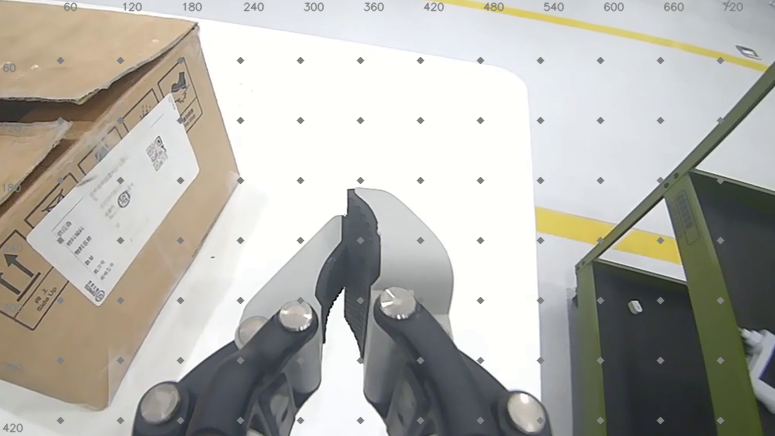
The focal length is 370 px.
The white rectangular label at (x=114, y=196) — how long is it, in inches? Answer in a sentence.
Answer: Taking its longest dimension, the white rectangular label at (x=114, y=196) measures about 5 inches.
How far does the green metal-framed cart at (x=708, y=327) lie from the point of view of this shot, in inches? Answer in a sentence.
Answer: The camera is separated from the green metal-framed cart at (x=708, y=327) by 19 inches.
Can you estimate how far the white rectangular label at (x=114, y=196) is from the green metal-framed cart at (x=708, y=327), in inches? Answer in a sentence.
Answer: Taking depth into account, the green metal-framed cart at (x=708, y=327) and the white rectangular label at (x=114, y=196) are 29 inches apart.
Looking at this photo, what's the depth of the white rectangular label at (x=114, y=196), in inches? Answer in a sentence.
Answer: The white rectangular label at (x=114, y=196) has a depth from the camera of 9 inches.
